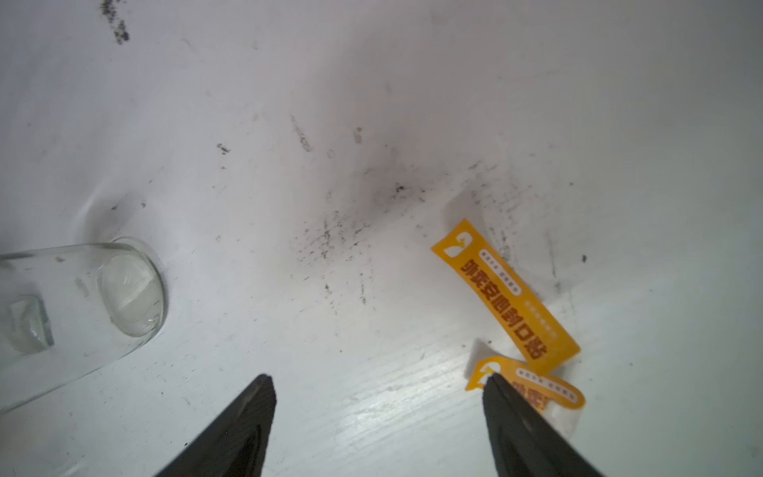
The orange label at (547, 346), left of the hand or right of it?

right

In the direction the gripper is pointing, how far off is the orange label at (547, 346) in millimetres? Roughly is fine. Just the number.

20

